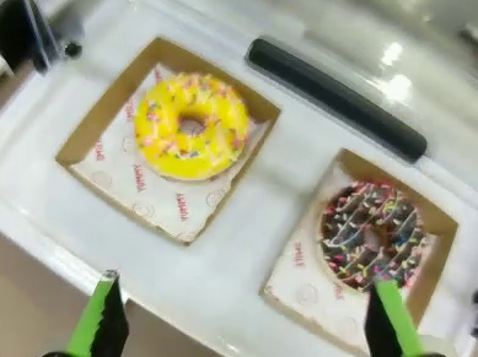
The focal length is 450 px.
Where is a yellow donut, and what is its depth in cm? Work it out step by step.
Pixel: (198, 97)
Edge pixels: (135, 126), (247, 126)
Apparent size = 247 - 135 = 112 px
Physical size ≈ 9.0 cm
Distance = focal length · physical size / apparent size = 450 · 9.0 / 112 = 36.2 cm
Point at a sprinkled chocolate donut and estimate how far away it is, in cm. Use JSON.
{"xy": [370, 241], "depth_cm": 33.5}
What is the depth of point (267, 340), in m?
0.339
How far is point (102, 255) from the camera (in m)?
0.343
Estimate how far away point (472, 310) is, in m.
0.342
